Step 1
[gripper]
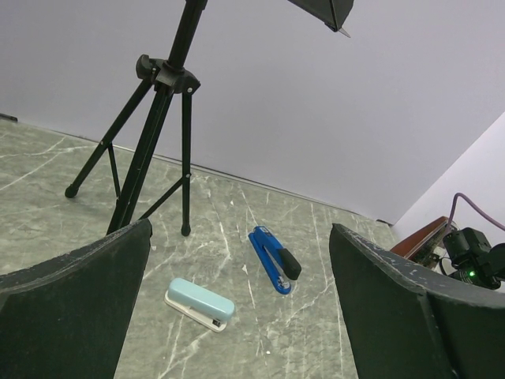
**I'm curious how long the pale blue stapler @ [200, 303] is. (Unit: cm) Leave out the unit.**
10.0

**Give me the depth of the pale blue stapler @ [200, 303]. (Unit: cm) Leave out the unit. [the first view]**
45.1

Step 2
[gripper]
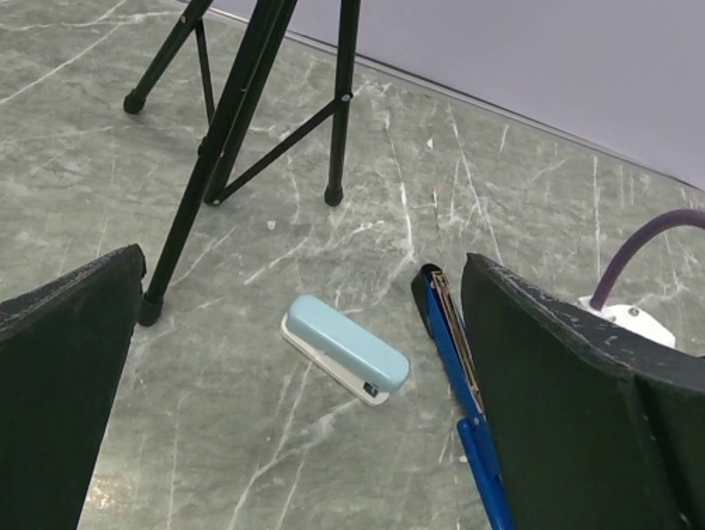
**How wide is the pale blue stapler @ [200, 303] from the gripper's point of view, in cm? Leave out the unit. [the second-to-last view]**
5.2

